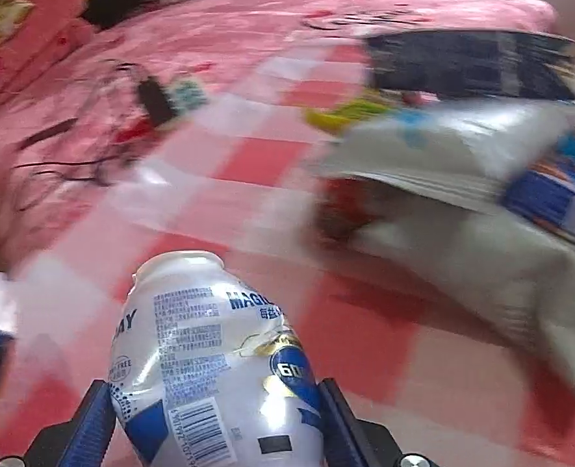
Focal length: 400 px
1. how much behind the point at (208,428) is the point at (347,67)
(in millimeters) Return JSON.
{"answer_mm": 309}
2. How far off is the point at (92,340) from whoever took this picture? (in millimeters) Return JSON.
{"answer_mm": 192}
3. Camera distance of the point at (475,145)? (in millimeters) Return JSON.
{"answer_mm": 122}
